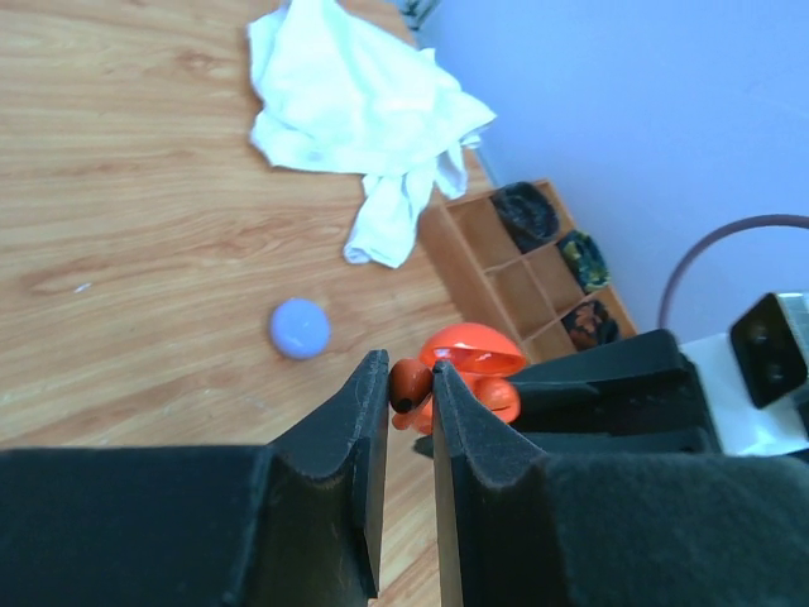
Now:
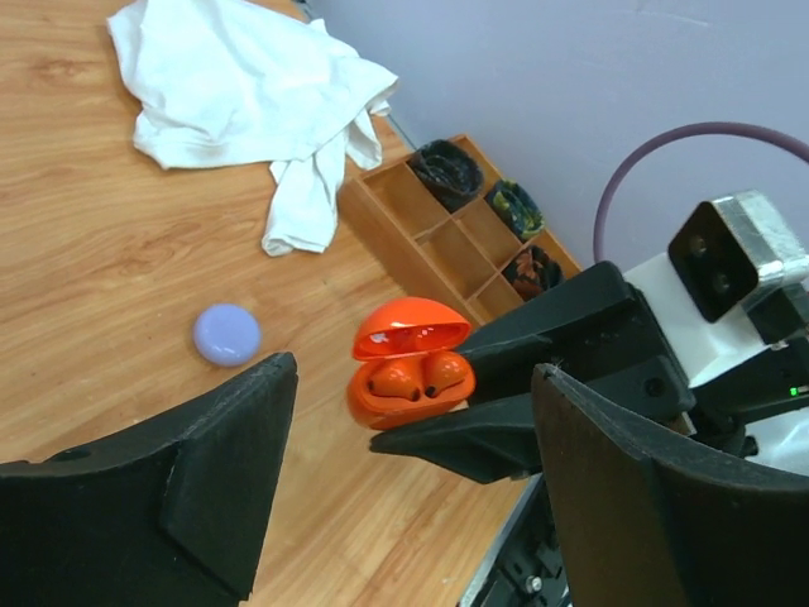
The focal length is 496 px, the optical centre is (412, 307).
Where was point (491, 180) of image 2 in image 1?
[565, 228]
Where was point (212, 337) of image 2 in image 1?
[286, 328]
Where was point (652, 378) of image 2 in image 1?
moved
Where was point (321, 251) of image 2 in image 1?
[395, 266]
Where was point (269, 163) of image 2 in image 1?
[363, 176]
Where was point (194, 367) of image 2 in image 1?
[265, 352]
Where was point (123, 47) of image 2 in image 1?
[257, 51]
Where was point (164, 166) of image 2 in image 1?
[272, 163]
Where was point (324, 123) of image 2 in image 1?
[420, 147]
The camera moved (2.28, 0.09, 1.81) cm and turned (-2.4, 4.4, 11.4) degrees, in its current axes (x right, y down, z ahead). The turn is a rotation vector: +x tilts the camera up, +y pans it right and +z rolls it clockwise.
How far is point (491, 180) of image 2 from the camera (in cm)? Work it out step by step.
Same point in image 1: (565, 228)
Lens distortion: small
Without the rotation = (565, 228) rotated by (2.4, -4.4, -11.4) degrees = (505, 184)
Disparity in x = 505 - 491 = 14 px
Pixels from centre = 505 - 412 = 93 px
Depth = (focal length · move right - pixels from centre · move ahead) / disparity = (496 · 2.28 - 93 · 1.81) / 14 = (1130.88 - 168.33) / 14 = 962.55 / 14 = 68.8 cm
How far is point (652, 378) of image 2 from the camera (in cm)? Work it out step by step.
Same point in image 1: it moved, so can't triangulate
Depth ≈ 19.3 cm
